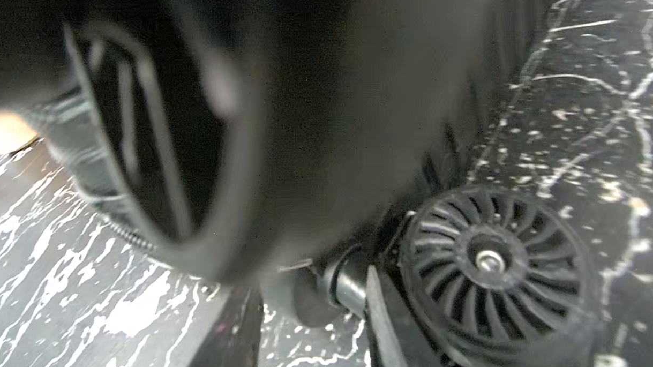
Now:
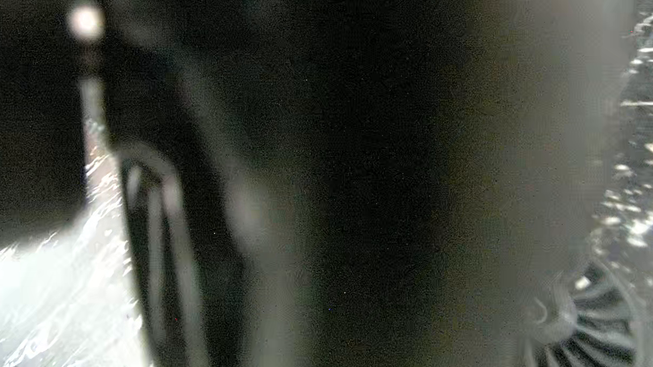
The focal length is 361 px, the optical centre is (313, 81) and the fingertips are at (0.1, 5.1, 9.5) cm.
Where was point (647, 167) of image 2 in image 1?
[554, 130]
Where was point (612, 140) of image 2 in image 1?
[527, 110]
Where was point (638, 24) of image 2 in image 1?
[548, 8]
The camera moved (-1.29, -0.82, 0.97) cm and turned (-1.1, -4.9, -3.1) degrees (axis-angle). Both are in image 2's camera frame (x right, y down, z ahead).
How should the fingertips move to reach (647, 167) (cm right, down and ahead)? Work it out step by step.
Match in image 1: (554, 130)
Lens distortion: small
Corrected for the turn = (554, 130) rotated by (1.1, 4.9, 3.1) degrees = (598, 140)
Disparity in x = 598 − 647 = -49 px
Pixels from centre = 598 − 313 = 285 px
Depth = (focal length × move right − pixels from centre × move ahead) / disparity = (361 × (-1.29) − 285 × 0.97) / (-49) = (-465.69 − 276.45) / (-49) = -742.14 / (-49) = 15.1 cm
Right of the camera ≈ 14.0 cm
Down from the camera ≈ 3.4 cm
Offset = (right, down, depth) − fingertips = (14.0, 3.4, 15.1) − (0.1, 5.1, 9.5) = (13.9, -1.7, 5.6) cm
If I closed now, would that point be between the fingertips? no
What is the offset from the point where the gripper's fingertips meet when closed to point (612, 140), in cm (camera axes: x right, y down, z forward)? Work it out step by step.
Match in image 1: (527, 110)
Lens distortion: small
Corrected for the turn = (527, 110) rotated by (1.1, 4.9, 3.1) degrees = (569, 118)
Disparity in x = 569 − 612 = -43 px
Pixels from centre = 569 − 313 = 256 px
Depth = (focal length × move right − pixels from centre × move ahead) / disparity = (361 × (-1.29) − 256 × 0.97) / (-43) = (-465.69 − 248.32) / (-43) = -714.01 / (-43) = 16.6 cm
Right of the camera ≈ 13.8 cm
Down from the camera ≈ 2.5 cm
Offset = (right, down, depth) − fingertips = (13.8, 2.5, 16.6) − (0.1, 5.1, 9.5) = (13.7, -2.6, 7.1) cm
If I closed now, would that point be between the fingertips? no
